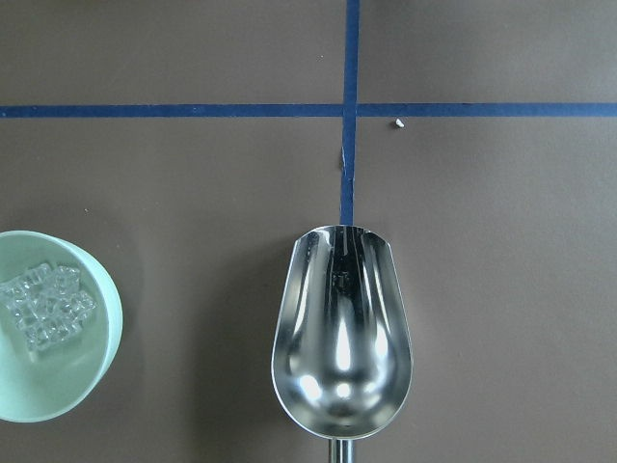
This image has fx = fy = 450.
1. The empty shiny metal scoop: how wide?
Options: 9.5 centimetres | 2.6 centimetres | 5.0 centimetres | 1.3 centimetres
9.5 centimetres
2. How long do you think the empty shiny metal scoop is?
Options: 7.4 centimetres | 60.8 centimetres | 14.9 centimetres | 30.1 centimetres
14.9 centimetres
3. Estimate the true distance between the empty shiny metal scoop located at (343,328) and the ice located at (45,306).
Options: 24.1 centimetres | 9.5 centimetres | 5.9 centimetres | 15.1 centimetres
24.1 centimetres
